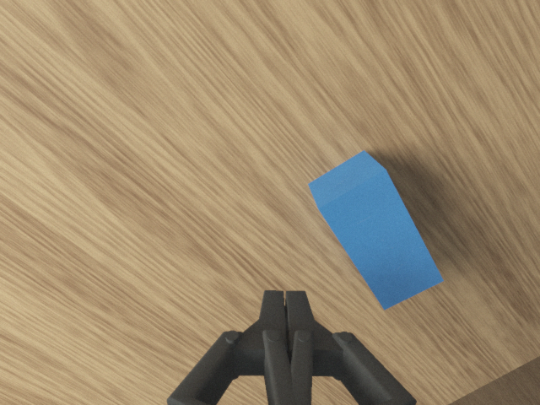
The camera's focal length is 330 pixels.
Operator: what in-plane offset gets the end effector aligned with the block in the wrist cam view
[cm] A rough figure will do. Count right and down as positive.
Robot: [4, -2]
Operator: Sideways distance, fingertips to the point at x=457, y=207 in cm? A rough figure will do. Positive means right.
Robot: 10
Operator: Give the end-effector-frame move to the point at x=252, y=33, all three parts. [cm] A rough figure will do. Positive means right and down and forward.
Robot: [-1, -11, 6]
